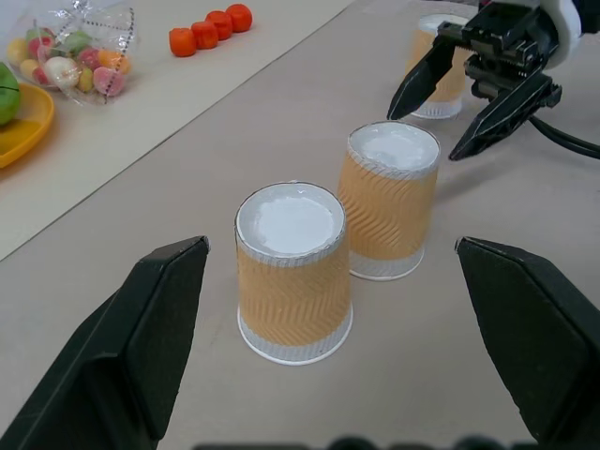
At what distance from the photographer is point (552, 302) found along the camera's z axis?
0.218 ft

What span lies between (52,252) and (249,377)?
7.06 inches

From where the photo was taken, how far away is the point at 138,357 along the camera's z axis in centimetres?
6.2

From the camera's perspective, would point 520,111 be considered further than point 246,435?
Yes

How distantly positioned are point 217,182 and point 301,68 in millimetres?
243

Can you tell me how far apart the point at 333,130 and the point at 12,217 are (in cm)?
29.2

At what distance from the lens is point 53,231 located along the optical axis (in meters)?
0.284

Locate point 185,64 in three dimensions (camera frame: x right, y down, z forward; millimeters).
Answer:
(-155, -222, 496)

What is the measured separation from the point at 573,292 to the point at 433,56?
11.57 inches

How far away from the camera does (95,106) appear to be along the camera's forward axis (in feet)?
1.361

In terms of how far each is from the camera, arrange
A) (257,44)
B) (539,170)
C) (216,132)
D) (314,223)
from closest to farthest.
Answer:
(314,223)
(539,170)
(216,132)
(257,44)

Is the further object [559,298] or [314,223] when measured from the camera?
[314,223]

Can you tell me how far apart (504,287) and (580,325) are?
0.066 feet

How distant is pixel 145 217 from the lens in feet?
0.967

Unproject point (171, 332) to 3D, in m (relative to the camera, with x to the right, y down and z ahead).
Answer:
(-0.026, 0.021, 0.074)

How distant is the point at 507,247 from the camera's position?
8.6 cm

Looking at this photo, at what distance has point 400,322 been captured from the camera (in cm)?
22.5

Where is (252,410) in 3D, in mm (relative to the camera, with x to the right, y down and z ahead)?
(-24, 96, 191)

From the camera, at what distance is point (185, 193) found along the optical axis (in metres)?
0.313

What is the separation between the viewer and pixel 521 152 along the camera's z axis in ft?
1.105

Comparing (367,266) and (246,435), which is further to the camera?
(367,266)

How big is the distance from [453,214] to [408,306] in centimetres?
9.6

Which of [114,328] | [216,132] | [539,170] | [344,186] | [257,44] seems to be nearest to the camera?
[114,328]
